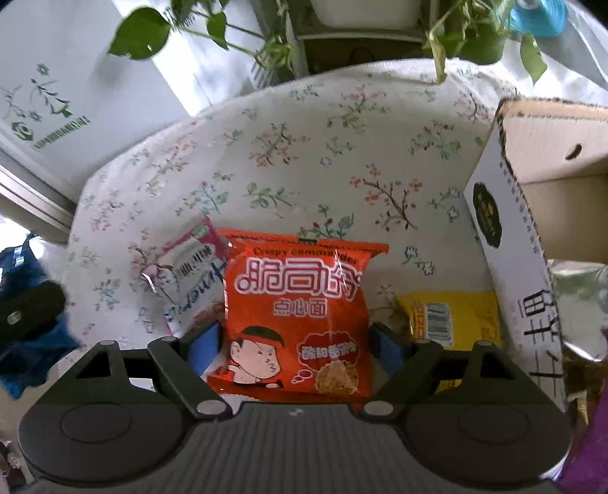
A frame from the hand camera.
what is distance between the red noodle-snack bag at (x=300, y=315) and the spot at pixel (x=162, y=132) approx 29.1 cm
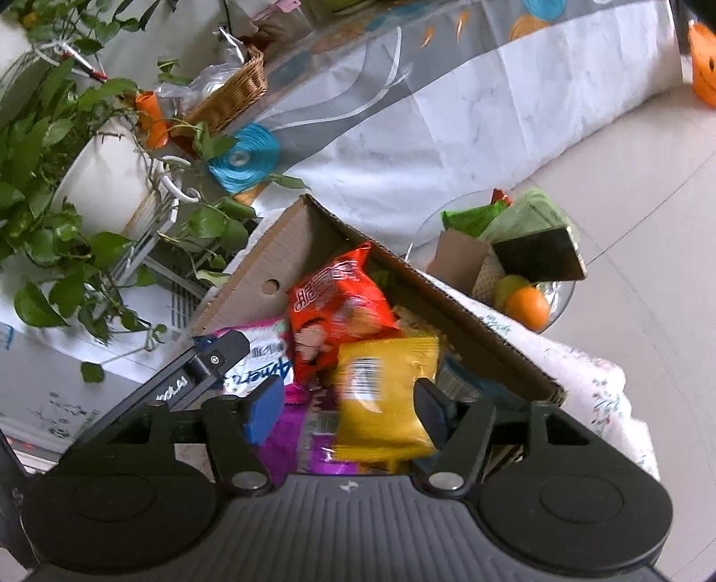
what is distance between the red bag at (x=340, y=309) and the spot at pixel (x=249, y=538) approx 20.9 cm
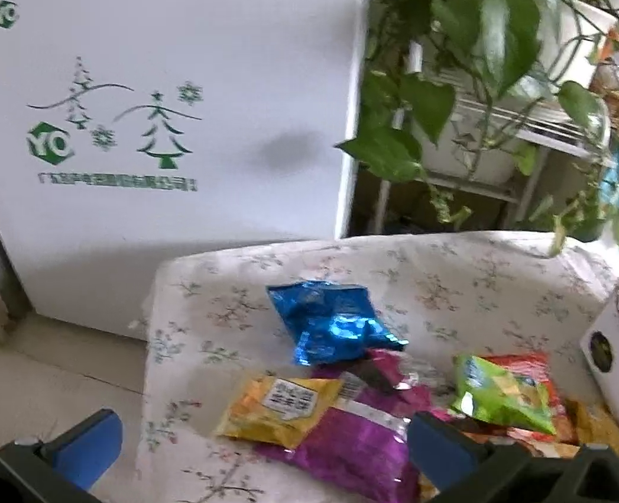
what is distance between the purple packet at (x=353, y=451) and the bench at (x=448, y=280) approx 24.6 cm
